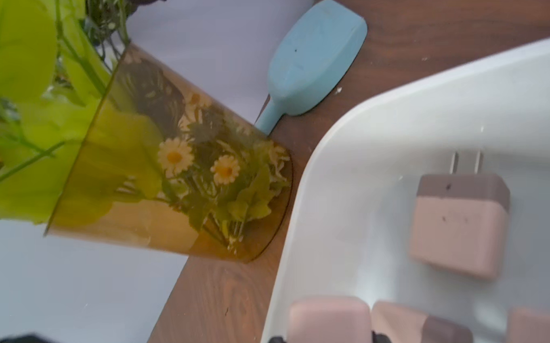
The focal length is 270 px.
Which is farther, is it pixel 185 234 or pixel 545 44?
pixel 185 234

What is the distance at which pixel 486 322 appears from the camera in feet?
0.379

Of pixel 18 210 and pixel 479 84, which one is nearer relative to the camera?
pixel 479 84

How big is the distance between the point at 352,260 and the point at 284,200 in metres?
0.125

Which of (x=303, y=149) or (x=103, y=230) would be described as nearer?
(x=103, y=230)

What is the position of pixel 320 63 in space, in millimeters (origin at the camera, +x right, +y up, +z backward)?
(52, 109, -304)

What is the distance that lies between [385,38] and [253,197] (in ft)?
0.650

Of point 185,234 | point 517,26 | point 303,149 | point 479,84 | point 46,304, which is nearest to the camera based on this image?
point 479,84

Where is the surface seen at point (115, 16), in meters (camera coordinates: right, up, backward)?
(-0.118, 0.108, -0.240)

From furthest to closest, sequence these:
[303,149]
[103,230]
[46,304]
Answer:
[46,304] > [303,149] > [103,230]

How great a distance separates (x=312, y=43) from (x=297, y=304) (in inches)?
12.00

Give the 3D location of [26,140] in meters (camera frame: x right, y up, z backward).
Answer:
(-0.147, 0.016, -0.191)

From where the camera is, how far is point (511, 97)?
0.108 m

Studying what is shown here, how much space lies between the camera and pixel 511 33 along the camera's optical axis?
0.550 ft

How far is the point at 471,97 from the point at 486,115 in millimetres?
13

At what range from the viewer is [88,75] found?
0.683 feet

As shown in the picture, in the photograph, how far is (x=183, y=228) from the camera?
0.251m

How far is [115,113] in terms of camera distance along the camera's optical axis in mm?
208

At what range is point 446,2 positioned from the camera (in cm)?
22.6

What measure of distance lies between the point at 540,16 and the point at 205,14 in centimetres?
37.0

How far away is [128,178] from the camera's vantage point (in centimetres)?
21.8

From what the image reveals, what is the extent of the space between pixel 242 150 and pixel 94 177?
112 mm

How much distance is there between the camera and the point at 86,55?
8.19 inches
